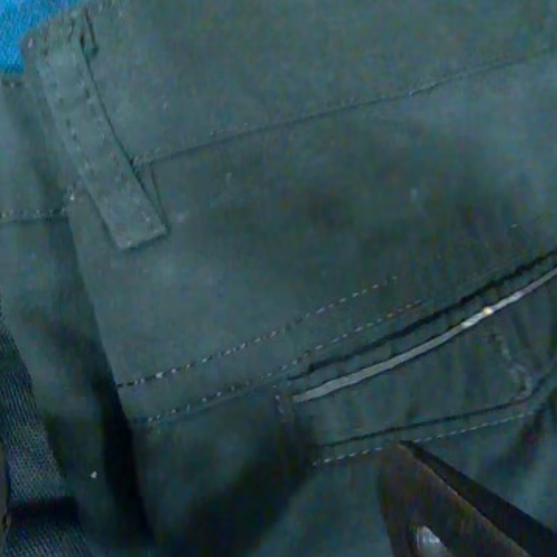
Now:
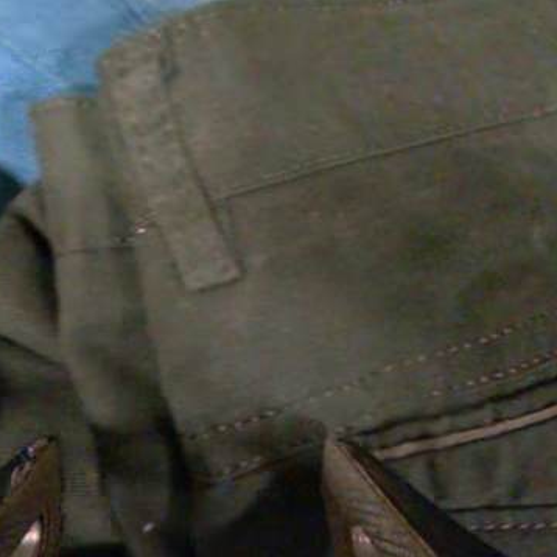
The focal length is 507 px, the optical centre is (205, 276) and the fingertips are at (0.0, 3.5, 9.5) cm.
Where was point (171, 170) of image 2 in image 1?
[98, 140]
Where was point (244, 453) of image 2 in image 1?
[180, 399]
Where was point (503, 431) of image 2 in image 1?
[397, 364]
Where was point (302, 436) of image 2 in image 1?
[234, 382]
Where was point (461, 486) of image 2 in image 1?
[370, 414]
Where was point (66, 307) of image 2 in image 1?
[3, 277]
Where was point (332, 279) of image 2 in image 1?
[248, 235]
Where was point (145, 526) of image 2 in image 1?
[91, 474]
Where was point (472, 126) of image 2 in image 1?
[358, 101]
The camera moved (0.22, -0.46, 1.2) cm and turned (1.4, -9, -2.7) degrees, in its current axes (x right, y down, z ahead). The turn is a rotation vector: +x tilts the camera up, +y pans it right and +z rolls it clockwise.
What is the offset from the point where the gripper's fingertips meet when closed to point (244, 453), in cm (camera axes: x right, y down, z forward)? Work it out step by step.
In image 1: (180, 399)
Lens distortion: small
With the camera's turn undone = (180, 399) rotated by (-1.4, 9, 2.7) degrees = (254, 413)
Shift in y = 413 - 453 = -40 px
Pixels from centre = 413 - 276 = 137 px
Depth = (focal length * move down - pixels from centre * move ahead) / shift = (507 * (-0.46) - 137 * 1.2) / (-40) = (-233.22 - 164.4) / (-40) = -397.62 / (-40) = 9.9 cm
Right of the camera = (x - centre x) * depth / focal length = (244 - 205) * 9.9 / 507 = 0.8 cm
Down from the camera = (y - centre y) * depth / focal length = (453 - 276) * 9.9 / 507 = 3.5 cm
Offset = (right, down, depth) - fingertips = (0.8, 3.5, 9.9) - (0.0, 3.5, 9.5) = (0.8, 0.0, 0.4) cm
Between the fingers? yes
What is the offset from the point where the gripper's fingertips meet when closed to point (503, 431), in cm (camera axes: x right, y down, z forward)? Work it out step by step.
In image 1: (397, 364)
Lens distortion: small
With the camera's turn undone = (397, 364) rotated by (-1.4, 9, 2.7) degrees = (491, 396)
Shift in y = 396 - 431 = -35 px
Pixels from centre = 396 - 276 = 120 px
Depth = (focal length * move down - pixels from centre * move ahead) / shift = (507 * (-0.46) - 120 * 1.2) / (-35) = (-233.22 - 144) / (-35) = -377.22 / (-35) = 10.8 cm
Right of the camera = (x - centre x) * depth / focal length = (503 - 205) * 10.8 / 507 = 6.3 cm
Down from the camera = (y - centre y) * depth / focal length = (431 - 276) * 10.8 / 507 = 3.3 cm
Offset = (right, down, depth) - fingertips = (6.3, 3.3, 10.8) - (0.0, 3.5, 9.5) = (6.3, -0.2, 1.3) cm
Between the fingers? no
